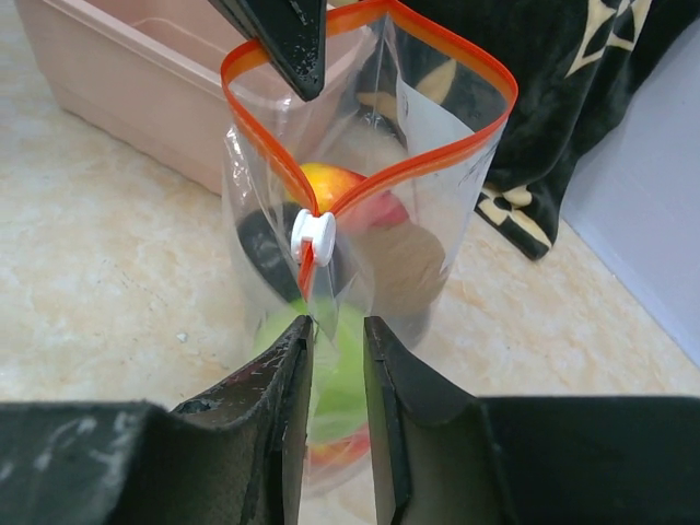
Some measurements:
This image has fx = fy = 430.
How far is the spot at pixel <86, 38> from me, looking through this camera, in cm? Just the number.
34.0
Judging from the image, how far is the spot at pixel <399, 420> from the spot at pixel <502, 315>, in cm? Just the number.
42.1
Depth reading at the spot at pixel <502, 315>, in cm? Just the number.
46.5
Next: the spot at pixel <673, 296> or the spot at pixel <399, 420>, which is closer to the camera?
spot at pixel <399, 420>
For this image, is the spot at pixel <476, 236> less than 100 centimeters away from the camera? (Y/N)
Y
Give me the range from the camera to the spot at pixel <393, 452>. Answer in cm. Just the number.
8.1
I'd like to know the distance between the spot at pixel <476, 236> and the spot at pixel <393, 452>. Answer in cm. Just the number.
47.9
